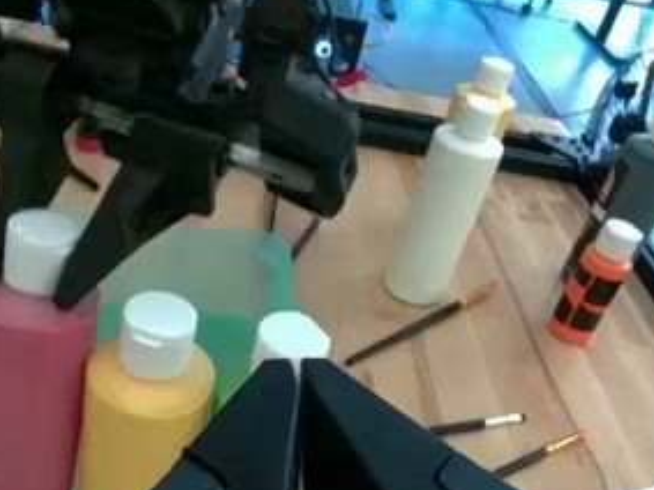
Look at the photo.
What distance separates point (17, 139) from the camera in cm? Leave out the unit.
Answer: 27.2
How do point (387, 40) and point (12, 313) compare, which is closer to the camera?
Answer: point (12, 313)
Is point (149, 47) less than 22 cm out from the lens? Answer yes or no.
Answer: no
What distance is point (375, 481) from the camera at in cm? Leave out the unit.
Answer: 7.1
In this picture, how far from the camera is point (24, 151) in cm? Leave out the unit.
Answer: 27.2
